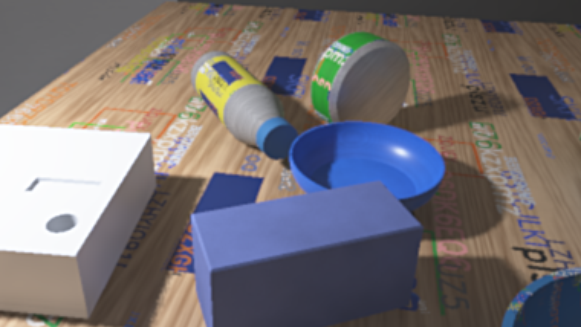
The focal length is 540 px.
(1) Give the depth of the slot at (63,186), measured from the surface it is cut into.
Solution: 0.003 m
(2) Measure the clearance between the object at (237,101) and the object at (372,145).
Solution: 0.006 m
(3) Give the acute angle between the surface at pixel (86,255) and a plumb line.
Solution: 1°
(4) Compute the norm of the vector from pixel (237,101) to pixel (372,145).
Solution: 0.111 m
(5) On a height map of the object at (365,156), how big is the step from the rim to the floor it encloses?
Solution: 0.024 m
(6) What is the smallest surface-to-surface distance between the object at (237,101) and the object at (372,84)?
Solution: 0.025 m
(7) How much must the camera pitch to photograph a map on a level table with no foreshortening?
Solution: 59°
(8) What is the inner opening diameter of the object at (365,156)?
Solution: 0.102 m
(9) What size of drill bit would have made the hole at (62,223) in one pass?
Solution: 0.017 m
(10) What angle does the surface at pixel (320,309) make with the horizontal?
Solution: 90°
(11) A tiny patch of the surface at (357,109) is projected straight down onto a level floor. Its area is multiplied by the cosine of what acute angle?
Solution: 90°
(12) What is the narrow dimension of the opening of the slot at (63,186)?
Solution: 0.016 m
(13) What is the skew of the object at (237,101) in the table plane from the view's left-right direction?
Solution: 63°
